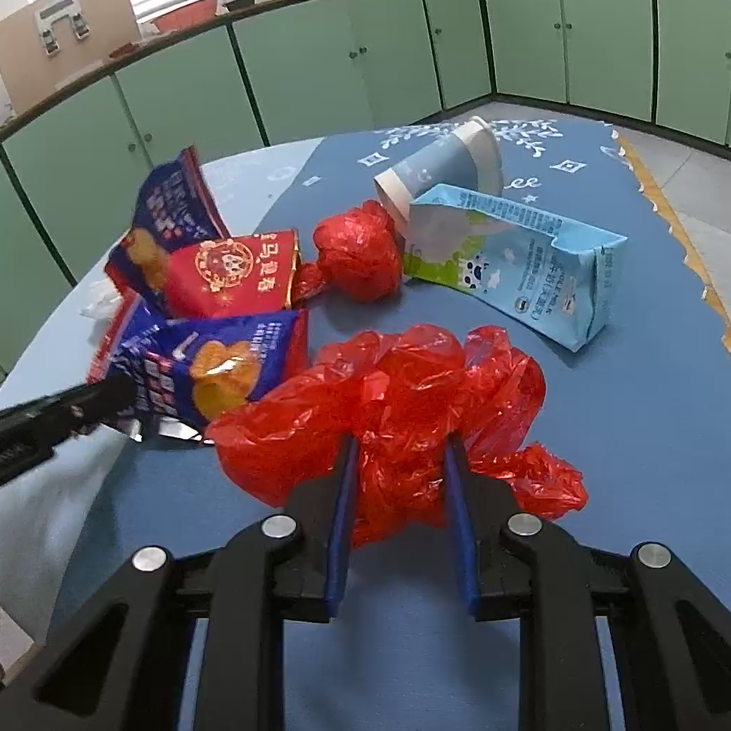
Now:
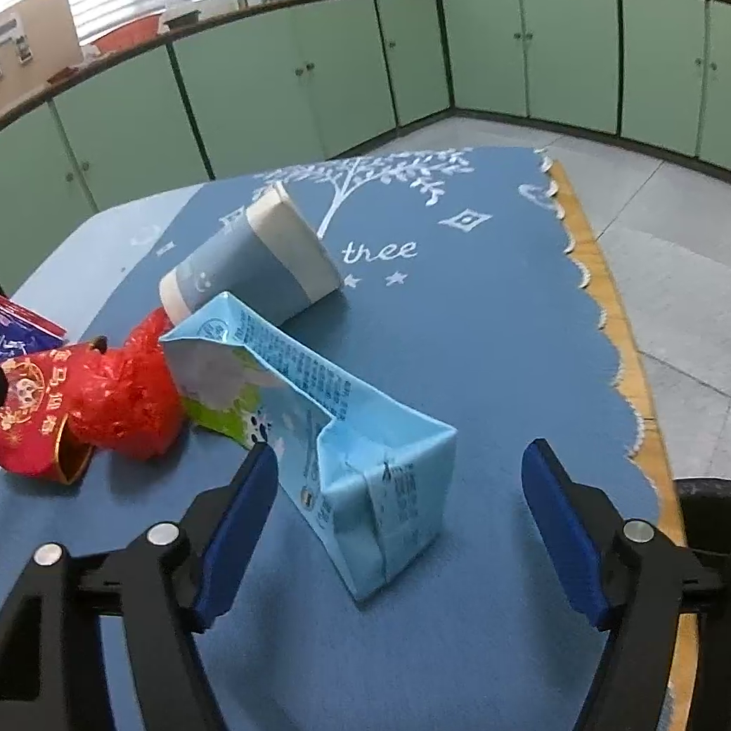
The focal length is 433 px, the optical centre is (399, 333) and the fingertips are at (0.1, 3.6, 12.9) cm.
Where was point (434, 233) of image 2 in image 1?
[548, 173]
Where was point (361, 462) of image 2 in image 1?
[589, 245]
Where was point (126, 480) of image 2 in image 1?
[347, 320]
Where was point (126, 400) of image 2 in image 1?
[381, 243]
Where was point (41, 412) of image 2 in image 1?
[254, 277]
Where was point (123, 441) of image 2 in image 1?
[375, 274]
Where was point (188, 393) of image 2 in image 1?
[412, 251]
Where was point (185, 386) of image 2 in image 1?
[414, 244]
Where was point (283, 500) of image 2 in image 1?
[496, 313]
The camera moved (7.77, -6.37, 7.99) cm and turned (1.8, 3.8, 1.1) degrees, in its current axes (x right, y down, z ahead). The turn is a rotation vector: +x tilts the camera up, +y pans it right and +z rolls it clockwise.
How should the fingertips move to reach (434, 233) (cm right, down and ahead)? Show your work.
In image 1: (548, 173)
Lens distortion: too large to triangulate
Depth by eye ≈ 25.5 cm
Right of the camera = (x − centre x) × depth / focal length = (434 − 399) × 25.5 / 433 = 2.1 cm
Down from the camera = (y − centre y) × depth / focal length = (233 − 333) × 25.5 / 433 = -5.9 cm
From the fingertips = (right, down, depth) − fingertips = (2.1, -5.9, 25.5) − (0.1, 3.6, 12.9) = (2.0, -9.5, 12.6) cm
Between the fingers? no
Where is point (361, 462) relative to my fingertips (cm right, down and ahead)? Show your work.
In image 1: (589, 245)
Lens distortion: too large to triangulate
Depth by eye ≈ 9.7 cm
Right of the camera = (x − centre x) × depth / focal length = (361 − 399) × 9.7 / 433 = -0.9 cm
Down from the camera = (y − centre y) × depth / focal length = (462 − 333) × 9.7 / 433 = 2.9 cm
From the fingertips = (right, down, depth) − fingertips = (-0.9, 2.9, 9.7) − (0.1, 3.6, 12.9) = (-1.0, -0.7, -3.2) cm
Between the fingers? maybe
